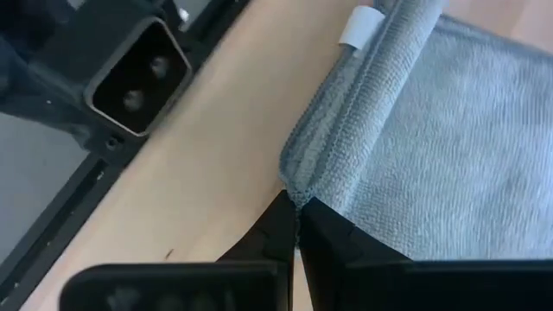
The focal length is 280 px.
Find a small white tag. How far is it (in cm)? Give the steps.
Pixel: (367, 17)
Opposite edges: (348, 22), (373, 34)
Apparent size = √((373 - 348)² + (34 - 22)²) = 28 px
Real size ≈ 1.4 cm
Distance = focal length · real size / apparent size = 280 · 1.4 / 28 = 14.0 cm
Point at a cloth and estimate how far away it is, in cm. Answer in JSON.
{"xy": [419, 146], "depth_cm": 13.9}
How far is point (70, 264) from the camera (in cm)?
12.4
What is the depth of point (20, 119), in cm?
13.2
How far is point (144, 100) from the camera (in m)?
0.114
